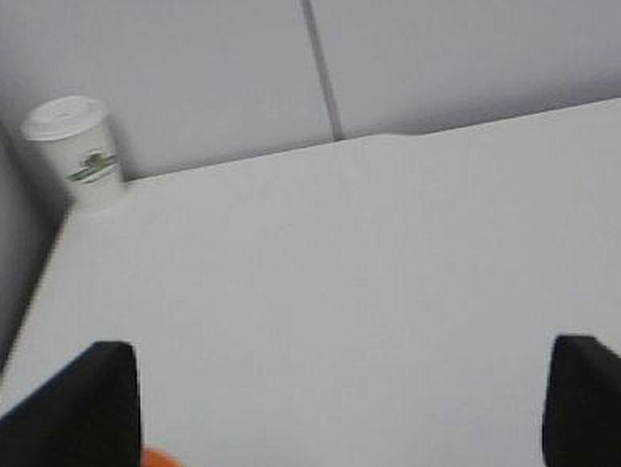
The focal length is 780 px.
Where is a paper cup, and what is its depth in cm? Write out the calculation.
Pixel: (79, 153)
Edge pixels: (51, 101), (114, 199)
Size in the image = sqrt((114 - 51)^2 + (199 - 101)^2) = 117 px
True size ≈ 13.8 cm
Distance = focal length * true size / size in the image = 780 * 13.8 / 117 = 92.0 cm
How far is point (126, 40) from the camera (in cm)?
89.8
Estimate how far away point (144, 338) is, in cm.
73.1
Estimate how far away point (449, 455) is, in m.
0.555
